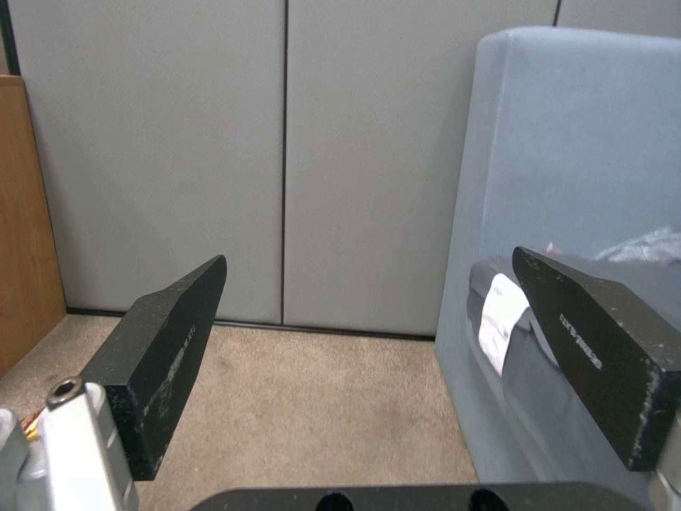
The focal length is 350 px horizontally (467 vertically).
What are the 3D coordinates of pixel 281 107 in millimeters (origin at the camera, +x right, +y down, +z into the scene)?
(-132, -239, 740)

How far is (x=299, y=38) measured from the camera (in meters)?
0.702

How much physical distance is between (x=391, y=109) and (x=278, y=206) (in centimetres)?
30.3

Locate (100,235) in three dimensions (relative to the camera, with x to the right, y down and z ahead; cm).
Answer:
(-58.1, -3.6, 81.9)

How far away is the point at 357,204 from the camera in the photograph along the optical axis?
80.3cm

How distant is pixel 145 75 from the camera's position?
719 mm

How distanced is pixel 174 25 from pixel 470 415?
0.819 m

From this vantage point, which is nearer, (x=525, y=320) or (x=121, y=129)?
(x=525, y=320)

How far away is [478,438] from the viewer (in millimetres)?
609

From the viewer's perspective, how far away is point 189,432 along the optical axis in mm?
623

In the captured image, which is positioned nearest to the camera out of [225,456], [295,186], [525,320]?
[525,320]

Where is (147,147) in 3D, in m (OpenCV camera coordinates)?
(-0.433, -0.180, 0.761)

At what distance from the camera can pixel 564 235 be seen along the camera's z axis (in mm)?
633

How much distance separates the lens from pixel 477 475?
0.610 m

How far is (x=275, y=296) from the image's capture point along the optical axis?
873 millimetres

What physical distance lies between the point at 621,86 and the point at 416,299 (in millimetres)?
510

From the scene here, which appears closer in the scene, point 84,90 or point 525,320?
point 525,320

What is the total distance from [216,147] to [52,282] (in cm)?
47.4

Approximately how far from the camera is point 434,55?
71.1cm

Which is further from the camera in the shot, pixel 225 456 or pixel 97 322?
pixel 97 322

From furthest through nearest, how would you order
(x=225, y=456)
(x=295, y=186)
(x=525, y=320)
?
(x=295, y=186), (x=225, y=456), (x=525, y=320)

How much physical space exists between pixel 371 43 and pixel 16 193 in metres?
0.770

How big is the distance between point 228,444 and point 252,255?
0.341 meters
